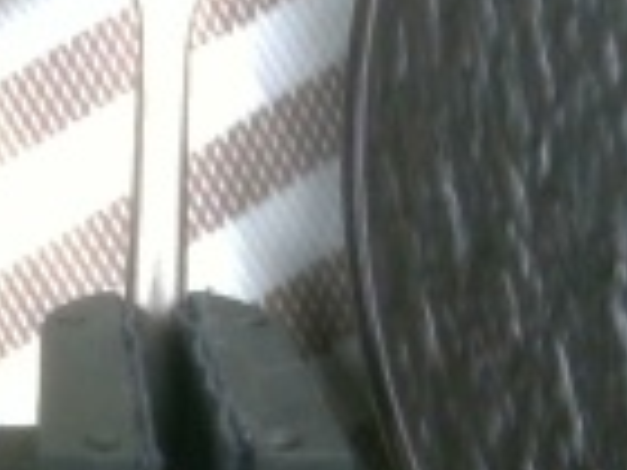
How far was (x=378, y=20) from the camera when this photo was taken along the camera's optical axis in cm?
12.0

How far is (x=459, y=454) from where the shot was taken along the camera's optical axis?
12.1 centimetres

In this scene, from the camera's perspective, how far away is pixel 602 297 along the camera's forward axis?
0.452 feet

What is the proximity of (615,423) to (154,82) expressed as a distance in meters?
0.08

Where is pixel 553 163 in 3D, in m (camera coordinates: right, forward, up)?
(0.029, 0.136, 0.009)

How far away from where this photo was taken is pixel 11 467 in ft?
0.26

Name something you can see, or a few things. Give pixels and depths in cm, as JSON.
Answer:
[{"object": "fork", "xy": [158, 38], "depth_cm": 9.3}]

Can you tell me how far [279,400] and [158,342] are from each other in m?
0.02

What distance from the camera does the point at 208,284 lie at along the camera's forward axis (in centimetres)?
13.7

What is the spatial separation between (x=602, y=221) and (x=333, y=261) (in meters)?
0.03

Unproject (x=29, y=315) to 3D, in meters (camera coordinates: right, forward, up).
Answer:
(-0.038, 0.129, -0.011)

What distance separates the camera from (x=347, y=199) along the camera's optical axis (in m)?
0.12

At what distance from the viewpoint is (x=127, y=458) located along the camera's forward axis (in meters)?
0.07

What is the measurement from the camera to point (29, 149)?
131 millimetres

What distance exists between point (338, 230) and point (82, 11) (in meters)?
0.05

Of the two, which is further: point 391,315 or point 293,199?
point 293,199
